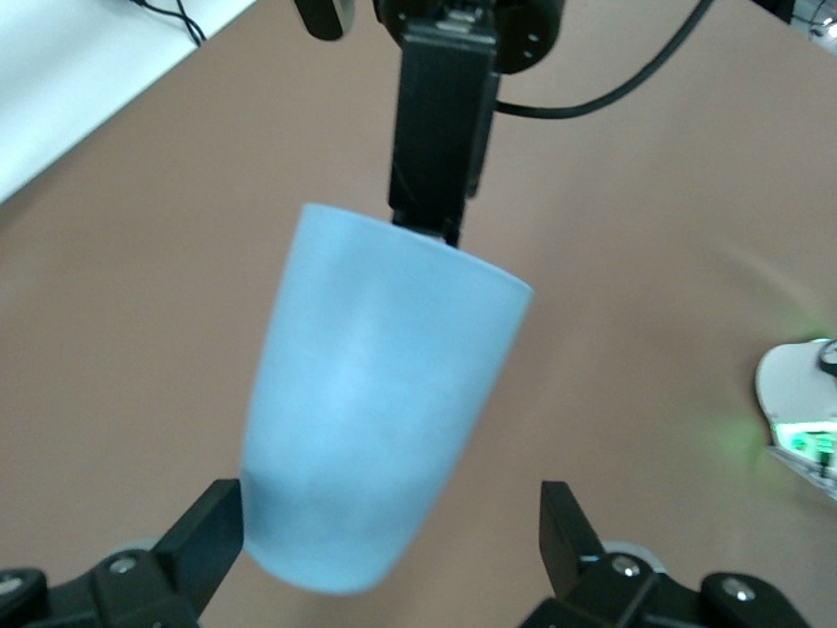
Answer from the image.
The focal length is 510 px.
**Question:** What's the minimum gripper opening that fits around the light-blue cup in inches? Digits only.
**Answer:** 2.4

